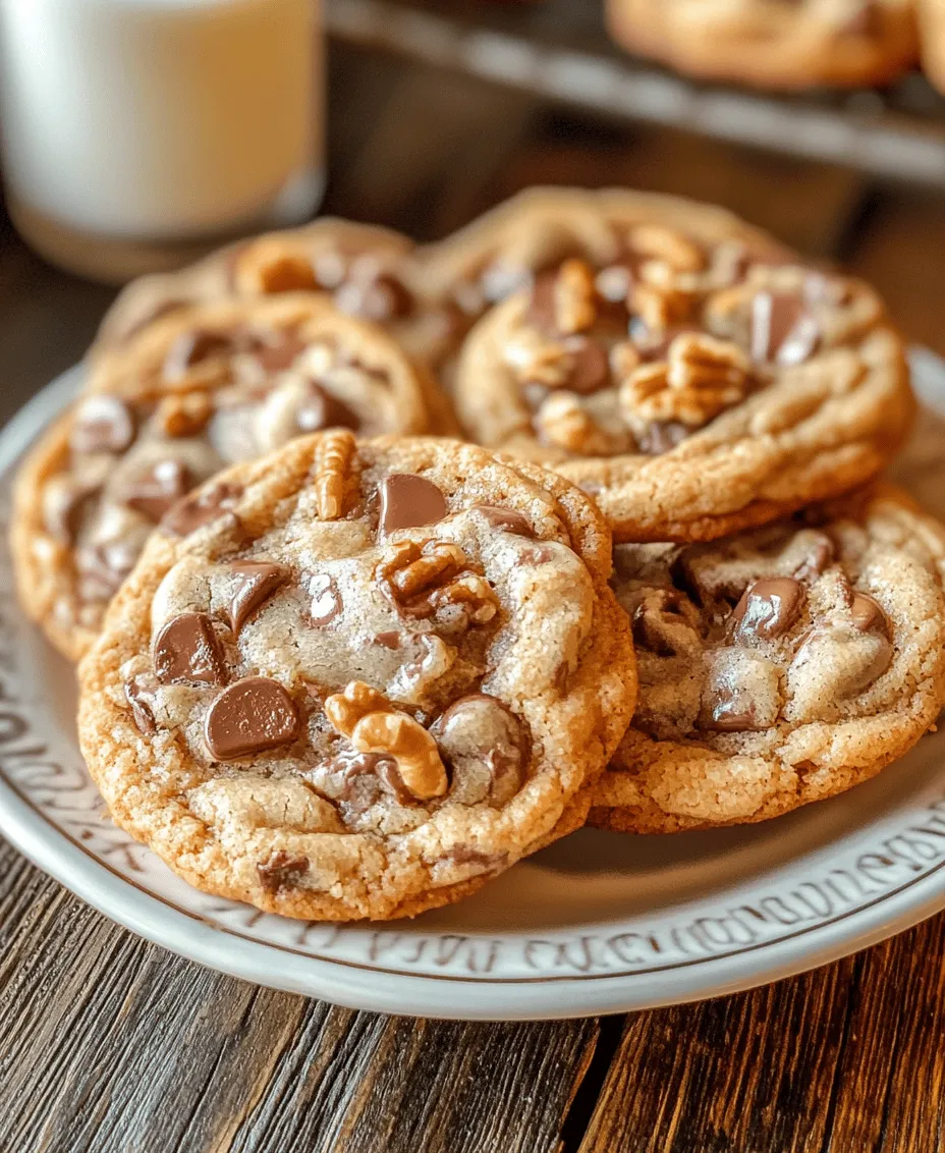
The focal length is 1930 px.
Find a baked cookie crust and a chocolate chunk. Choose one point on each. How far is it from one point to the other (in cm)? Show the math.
Baked cookie crust: pixel (359, 674), depth ~ 29.1 cm
Chocolate chunk: pixel (483, 749), depth ~ 28.3 cm
Difference in the image plane ~ 2.1 cm
Depth difference = 29.1 - 28.3 = 0.8 cm
Total distance = sqrt(difference in the image plane**2 + depth difference**2) = sqrt(2.1**2 + 0.8**2) = 2.2 cm
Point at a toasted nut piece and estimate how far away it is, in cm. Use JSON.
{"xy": [332, 472], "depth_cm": 30.9}
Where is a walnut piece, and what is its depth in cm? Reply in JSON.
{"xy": [687, 383], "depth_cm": 33.8}
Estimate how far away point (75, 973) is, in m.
0.31
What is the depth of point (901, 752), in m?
0.30
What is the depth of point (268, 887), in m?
0.28
